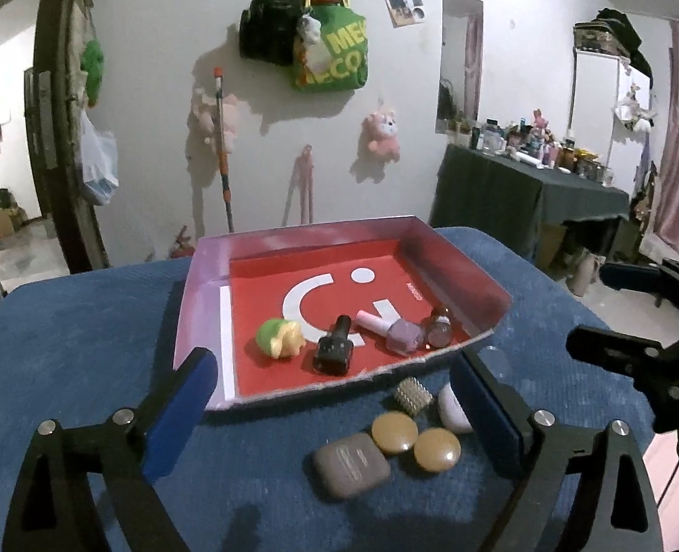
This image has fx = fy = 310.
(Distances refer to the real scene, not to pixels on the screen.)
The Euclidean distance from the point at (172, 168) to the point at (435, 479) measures 1.4 meters.
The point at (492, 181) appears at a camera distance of 1.2 meters.
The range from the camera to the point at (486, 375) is 0.1 meters.
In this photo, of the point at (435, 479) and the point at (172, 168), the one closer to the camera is the point at (435, 479).
